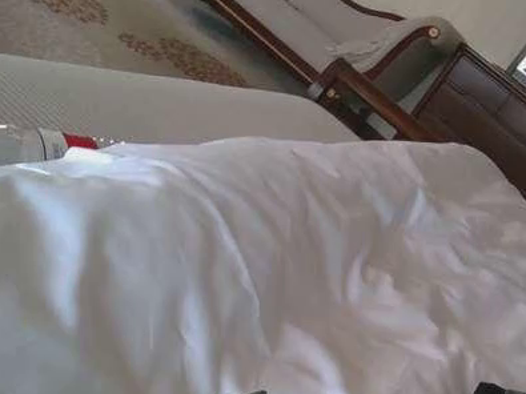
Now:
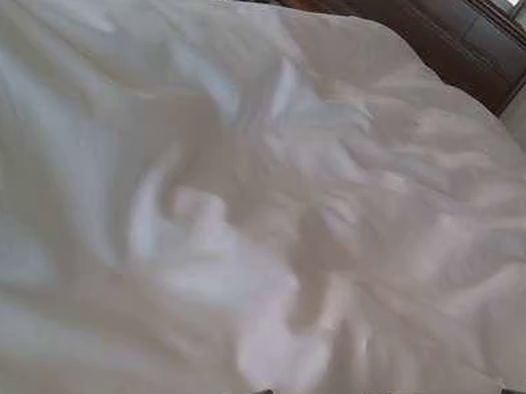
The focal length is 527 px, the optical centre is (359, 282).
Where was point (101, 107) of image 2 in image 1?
[342, 221]
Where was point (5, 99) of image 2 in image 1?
[312, 218]
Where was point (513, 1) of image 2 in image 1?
out of view
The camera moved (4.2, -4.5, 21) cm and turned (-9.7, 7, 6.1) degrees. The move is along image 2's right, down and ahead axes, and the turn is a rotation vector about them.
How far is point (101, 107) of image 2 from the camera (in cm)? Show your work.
Same point in image 1: (342, 221)
Lens distortion: small
Corrected for the turn = (342, 221) rotated by (9.7, -7, -6.1) degrees = (264, 132)
Parallax in x = 264 − 101 = 163 px
Pixels from centre = 264 − 359 = -95 px
Depth = (focal length × move right − pixels from centre × move ahead) ÷ parallax = (527 × 4.2 − (-95) × 21) ÷ 163 = (2213.4 − (-1995)) ÷ 163 = 4208.4 ÷ 163 = 25.8 cm
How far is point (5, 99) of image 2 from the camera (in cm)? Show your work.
Same point in image 1: (312, 218)
Lens distortion: small
Corrected for the turn = (312, 218) rotated by (9.7, -7, -6.1) degrees = (231, 132)
Parallax in x = 231 − 5 = 226 px
Pixels from centre = 231 − 359 = -128 px
Depth = (focal length × move right − pixels from centre × move ahead) ÷ parallax = (527 × 4.2 − (-128) × 21) ÷ 226 = (2213.4 − (-2688)) ÷ 226 = 4901.4 ÷ 226 = 21.7 cm
